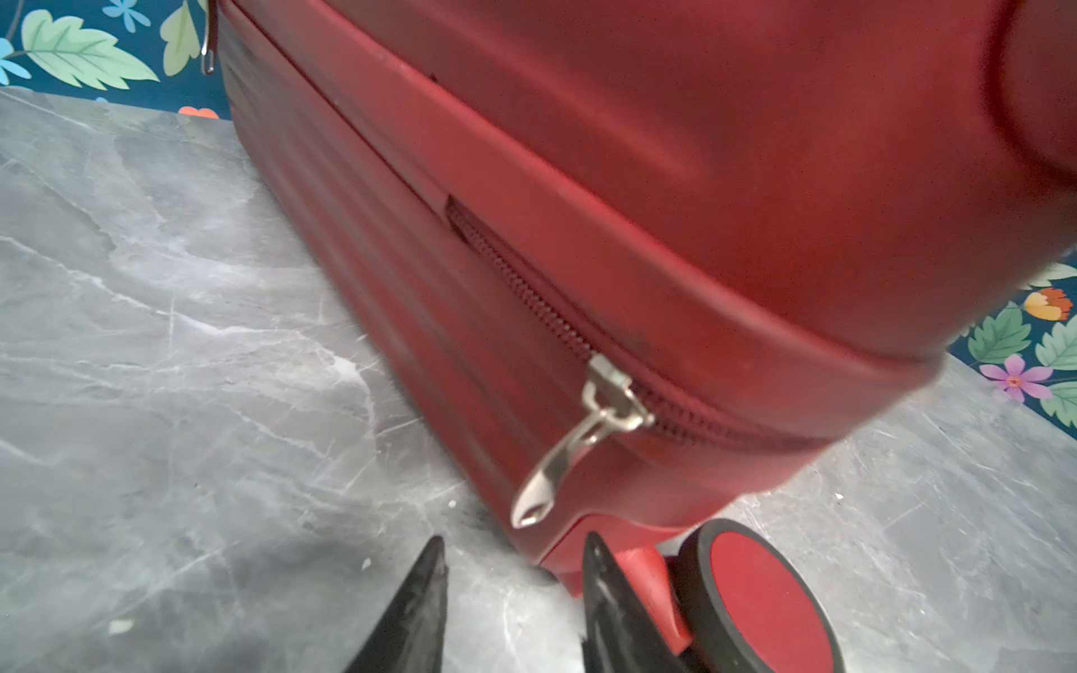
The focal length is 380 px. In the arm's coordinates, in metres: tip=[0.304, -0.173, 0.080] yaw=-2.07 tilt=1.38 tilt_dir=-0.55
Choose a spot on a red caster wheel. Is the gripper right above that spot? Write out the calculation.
Red caster wheel: at (758, 600)
Spot straight below the gripper: (463, 646)
Offset right in the picture ≈ 0.089 m
Offset up in the picture ≈ 0.005 m
Picture right, in the arm's axes = (cos(yaw), sin(yaw)) = (cos(-2.07), sin(-2.07)) = (-0.479, -0.878)
Picture up, in the arm's axes = (-sin(yaw), cos(yaw)) = (0.878, -0.479)
Move = offset right * picture right + offset up * picture up = 0.089 * (-0.479, -0.878) + 0.005 * (0.878, -0.479) = (-0.038, -0.081) m
New position = tip + move = (0.304, -0.173) + (-0.038, -0.081) = (0.266, -0.254) m
Length of the move = sqrt((-0.038)^2 + (-0.081)^2) = 0.089 m
Lined up (within 0.02 m)? 0.089 >= 0.02, so no
